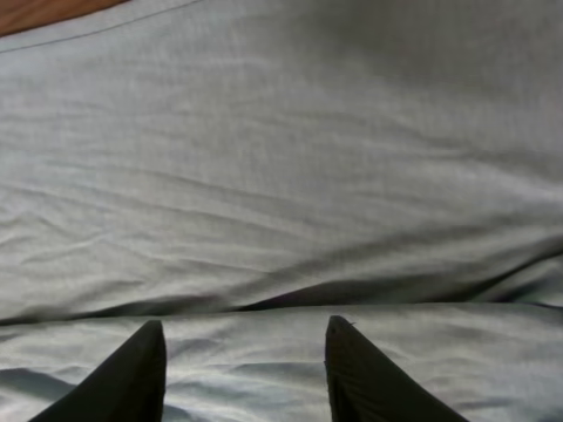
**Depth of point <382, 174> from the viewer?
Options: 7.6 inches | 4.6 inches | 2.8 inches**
7.6 inches

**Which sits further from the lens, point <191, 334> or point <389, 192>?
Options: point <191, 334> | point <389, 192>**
point <191, 334>

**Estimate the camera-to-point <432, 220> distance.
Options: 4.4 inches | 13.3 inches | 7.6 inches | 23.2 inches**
7.6 inches

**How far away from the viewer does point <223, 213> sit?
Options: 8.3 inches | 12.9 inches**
8.3 inches

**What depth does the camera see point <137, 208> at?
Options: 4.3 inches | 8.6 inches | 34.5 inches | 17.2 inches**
8.6 inches

